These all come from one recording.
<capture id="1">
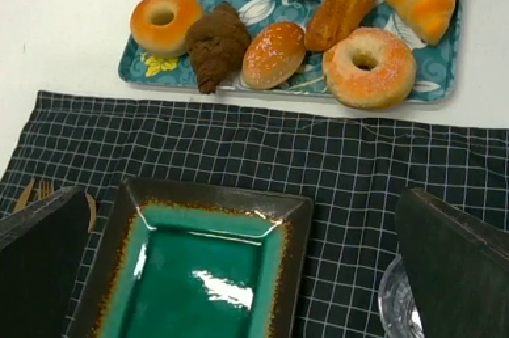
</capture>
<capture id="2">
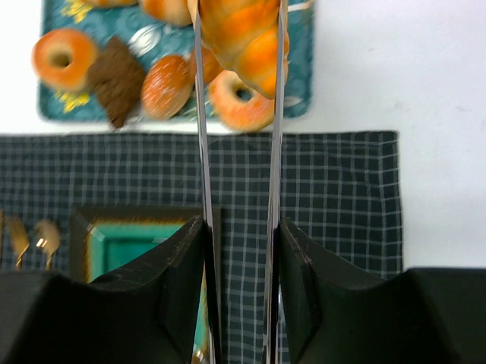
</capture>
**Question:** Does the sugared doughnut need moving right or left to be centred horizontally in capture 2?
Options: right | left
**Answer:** right

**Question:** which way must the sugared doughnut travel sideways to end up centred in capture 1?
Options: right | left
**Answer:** left

